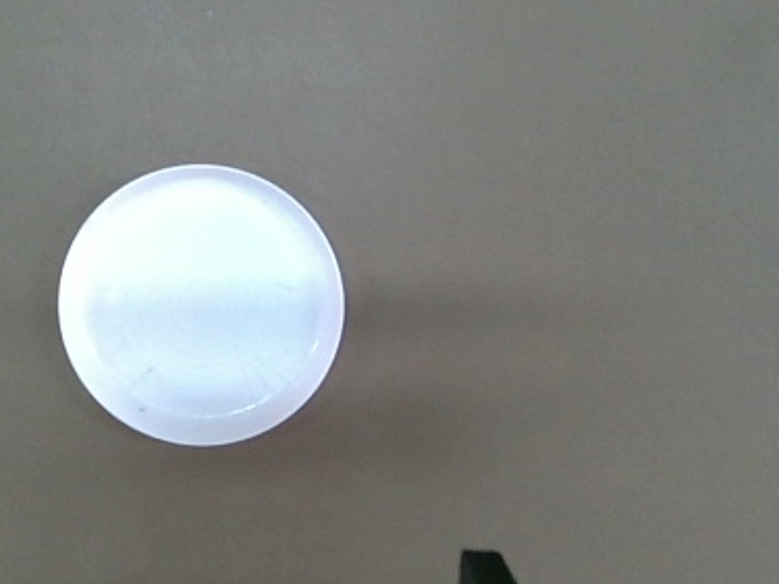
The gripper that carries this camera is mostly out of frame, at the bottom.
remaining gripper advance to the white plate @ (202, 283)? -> Approximately 37.3 centimeters.
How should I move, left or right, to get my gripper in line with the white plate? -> Left, judging by the image.
